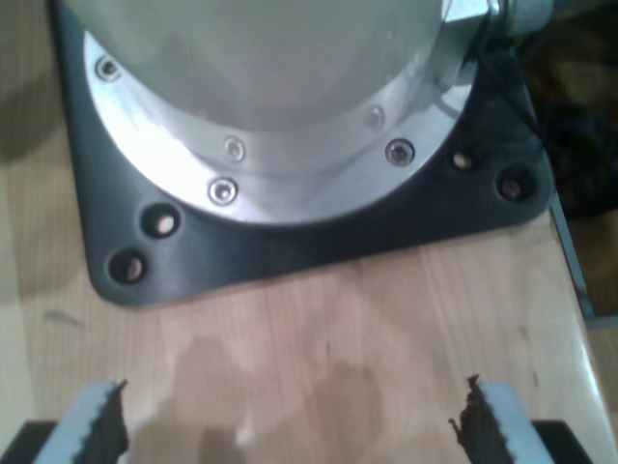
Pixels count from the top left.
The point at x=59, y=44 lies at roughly 19.9 cm from the camera.
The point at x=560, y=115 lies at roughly 18.5 cm from the camera.
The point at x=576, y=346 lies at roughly 18.0 cm from the camera.
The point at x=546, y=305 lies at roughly 18.3 cm from the camera.
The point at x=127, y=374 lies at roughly 18.4 cm from the camera.
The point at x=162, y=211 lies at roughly 18.9 cm from the camera.
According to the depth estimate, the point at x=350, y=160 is 17.5 cm from the camera.
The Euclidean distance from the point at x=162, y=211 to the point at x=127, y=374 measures 5.2 cm.
